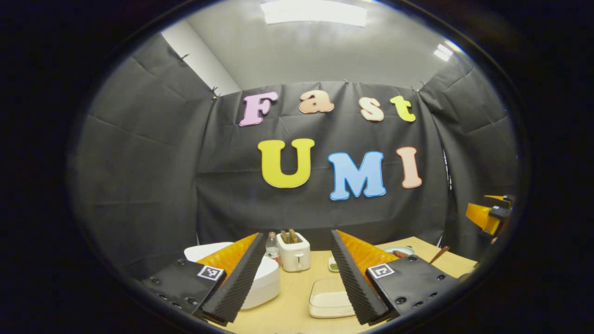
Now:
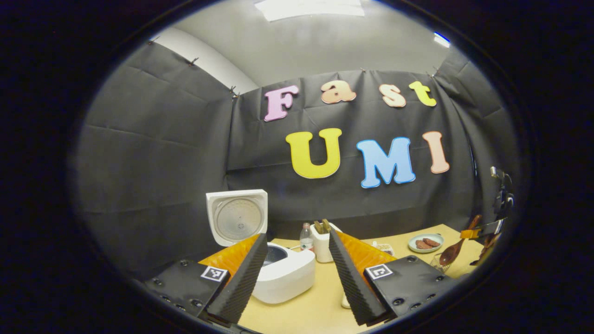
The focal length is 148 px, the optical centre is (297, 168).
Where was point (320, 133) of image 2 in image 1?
[292, 143]
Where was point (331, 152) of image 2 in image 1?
[302, 162]
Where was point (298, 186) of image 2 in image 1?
[268, 194]
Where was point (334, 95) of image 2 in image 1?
[312, 105]
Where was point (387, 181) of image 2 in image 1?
[356, 194]
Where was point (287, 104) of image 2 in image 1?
[264, 110]
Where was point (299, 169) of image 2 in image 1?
[268, 177]
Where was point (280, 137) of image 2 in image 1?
[252, 143]
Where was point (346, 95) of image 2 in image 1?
[324, 106]
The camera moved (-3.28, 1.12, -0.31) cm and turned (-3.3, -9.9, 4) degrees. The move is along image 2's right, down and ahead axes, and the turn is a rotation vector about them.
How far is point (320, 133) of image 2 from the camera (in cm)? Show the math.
Match in image 1: (292, 143)
Lens distortion: too large to triangulate
Depth ≈ 94.7 cm
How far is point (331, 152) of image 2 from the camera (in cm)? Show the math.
Match in image 1: (302, 162)
Lens distortion: small
With the camera's turn undone = (302, 162) rotated by (3.3, 9.9, -4) degrees = (327, 152)
Parallax in x = 327 − 331 = -4 px, too small to triangulate
Depth ≈ 91.9 cm
